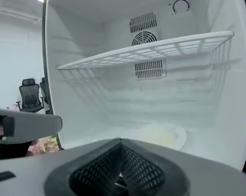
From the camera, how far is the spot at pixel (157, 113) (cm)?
36.1 centimeters
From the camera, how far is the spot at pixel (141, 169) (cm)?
8.3 centimeters
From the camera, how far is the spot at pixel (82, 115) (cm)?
35.9 centimeters
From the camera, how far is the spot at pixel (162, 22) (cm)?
28.8 centimeters
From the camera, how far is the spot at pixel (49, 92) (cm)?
28.2 centimeters
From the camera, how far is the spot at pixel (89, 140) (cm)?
31.6 centimeters
